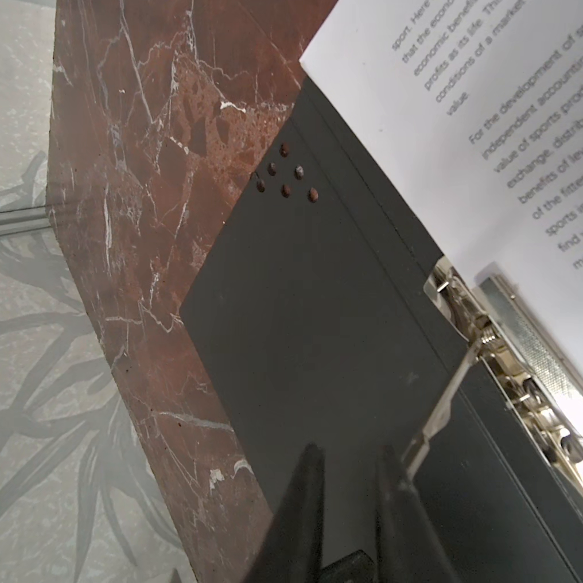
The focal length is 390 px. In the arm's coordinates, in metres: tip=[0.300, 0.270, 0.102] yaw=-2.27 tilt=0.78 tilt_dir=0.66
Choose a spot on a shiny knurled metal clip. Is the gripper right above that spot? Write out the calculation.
Shiny knurled metal clip: at (566, 421)
Spot straight below the gripper: (482, 332)
Offset right in the image ≈ 0.032 m
Offset up in the image ≈ -0.020 m
Image right, in the arm's axes = (cos(yaw), sin(yaw)) = (cos(-2.27), sin(-2.27)) = (-0.644, -0.765)
Image up, in the arm's axes = (-sin(yaw), cos(yaw)) = (0.765, -0.644)
Move = offset right × image right + offset up × image up = 0.032 × (-0.644, -0.765) + (-0.020) × (0.765, -0.644) = (-0.036, -0.012) m
Target = tip + move = (0.300, 0.270) + (-0.036, -0.012) = (0.264, 0.258) m
Distance to move = √((-0.036)² + (-0.012)²) = 0.038 m
Lined up (within 0.02 m)? 0.038 ≥ 0.02, so no
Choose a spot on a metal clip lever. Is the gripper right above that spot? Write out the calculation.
Metal clip lever: at (417, 450)
Spot straight below the gripper: (482, 332)
Offset right in the image ≈ -0.028 m
Offset up in the image ≈ -0.077 m
Image right, in the arm's axes = (cos(yaw), sin(yaw)) = (cos(-2.27), sin(-2.27)) = (-0.644, -0.765)
Image up, in the arm's axes = (-sin(yaw), cos(yaw)) = (0.765, -0.644)
Move = offset right × image right + offset up × image up = -0.028 × (-0.644, -0.765) + (-0.077) × (0.765, -0.644) = (-0.041, 0.071) m
Target = tip + move = (0.300, 0.270) + (-0.041, 0.071) = (0.259, 0.341) m
Distance to move = √((-0.041)² + 0.071²) = 0.082 m
Lined up (within 0.02 m)? 0.082 ≥ 0.02, so no
